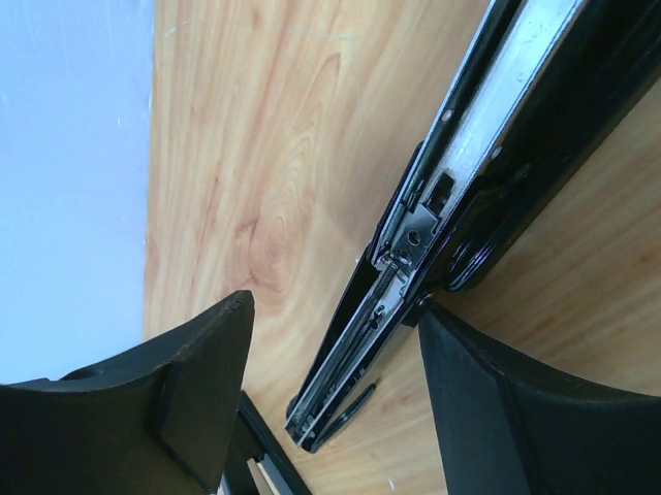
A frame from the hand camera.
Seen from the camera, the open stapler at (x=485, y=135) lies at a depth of 0.089 metres.
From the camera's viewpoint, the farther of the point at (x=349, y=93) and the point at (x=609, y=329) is the point at (x=349, y=93).
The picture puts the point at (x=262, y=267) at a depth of 0.241 metres.
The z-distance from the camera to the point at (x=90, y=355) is 0.540 metres.
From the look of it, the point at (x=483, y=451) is 0.081 metres from the camera.
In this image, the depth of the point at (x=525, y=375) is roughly 0.076 metres.
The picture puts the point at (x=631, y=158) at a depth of 0.090 metres.
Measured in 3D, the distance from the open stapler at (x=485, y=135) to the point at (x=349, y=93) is 0.072 metres.
